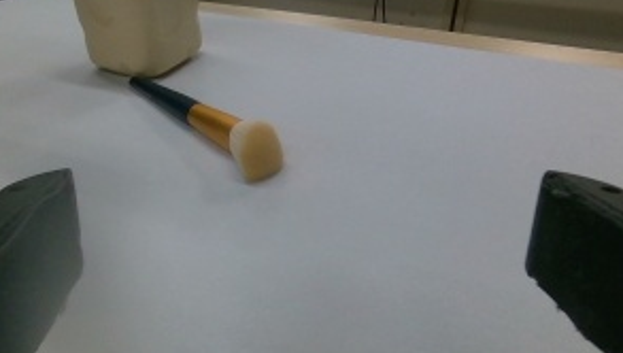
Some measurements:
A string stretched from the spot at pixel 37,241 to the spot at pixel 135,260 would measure 15 cm.
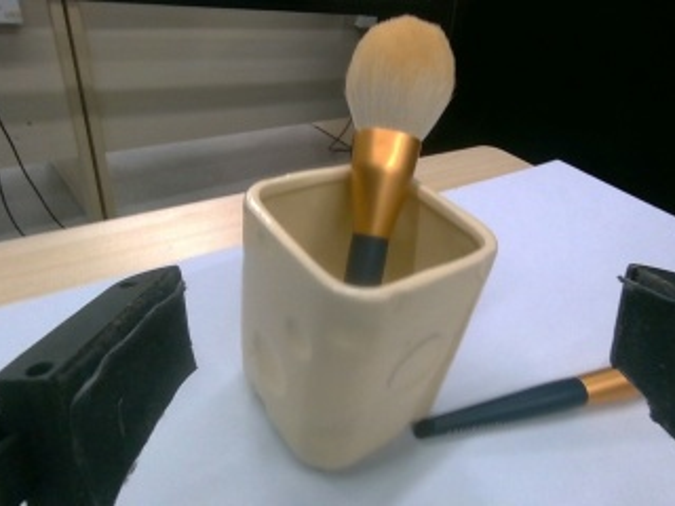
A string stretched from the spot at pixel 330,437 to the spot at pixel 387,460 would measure 5 cm.
